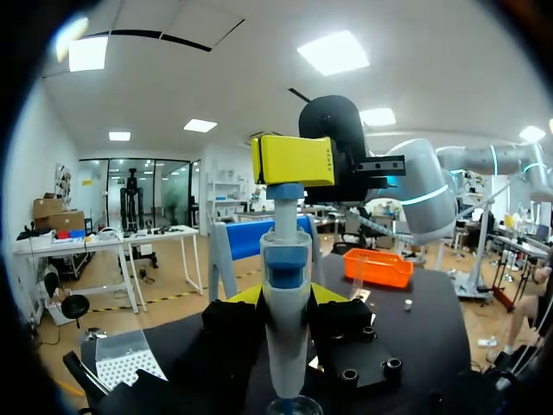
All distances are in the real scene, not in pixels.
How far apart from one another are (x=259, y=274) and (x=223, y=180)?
10.899 ft

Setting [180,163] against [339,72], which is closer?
[339,72]

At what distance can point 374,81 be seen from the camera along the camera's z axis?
1.695 meters

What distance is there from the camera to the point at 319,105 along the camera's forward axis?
15.8cm

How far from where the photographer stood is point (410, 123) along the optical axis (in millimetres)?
2608

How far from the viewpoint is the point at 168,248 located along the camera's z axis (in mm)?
3380

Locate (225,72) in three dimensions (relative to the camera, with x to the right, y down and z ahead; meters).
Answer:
(-0.737, -1.793, 1.674)

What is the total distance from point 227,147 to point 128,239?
4.431 meters

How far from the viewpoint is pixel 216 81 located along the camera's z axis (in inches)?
73.02

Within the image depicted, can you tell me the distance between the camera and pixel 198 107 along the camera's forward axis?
251.6cm

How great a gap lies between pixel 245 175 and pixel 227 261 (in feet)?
17.889

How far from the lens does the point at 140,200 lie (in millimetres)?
2282

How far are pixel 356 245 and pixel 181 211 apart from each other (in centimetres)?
551.9

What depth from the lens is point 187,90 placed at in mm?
1926

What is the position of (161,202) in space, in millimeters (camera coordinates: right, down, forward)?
(-3895, -423, 4810)

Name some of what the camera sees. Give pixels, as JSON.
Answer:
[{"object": "pipette", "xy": [285, 260]}]

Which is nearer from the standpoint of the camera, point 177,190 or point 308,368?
point 308,368

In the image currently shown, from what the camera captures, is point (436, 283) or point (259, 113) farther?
point (259, 113)
